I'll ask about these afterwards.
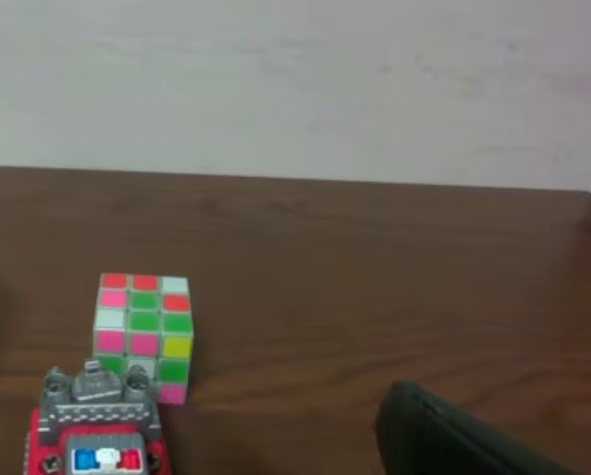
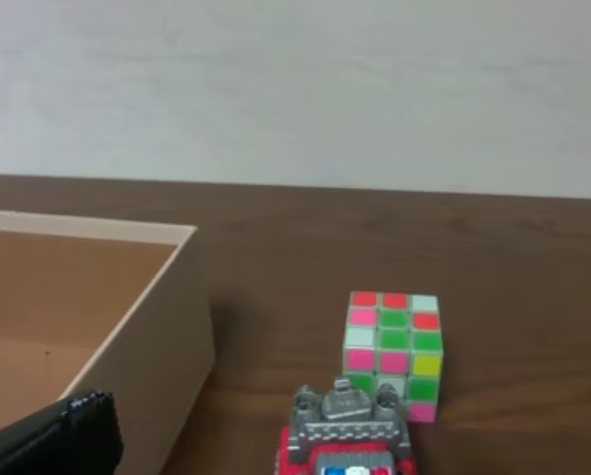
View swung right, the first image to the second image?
no
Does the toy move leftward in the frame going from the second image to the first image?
yes
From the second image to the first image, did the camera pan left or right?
right
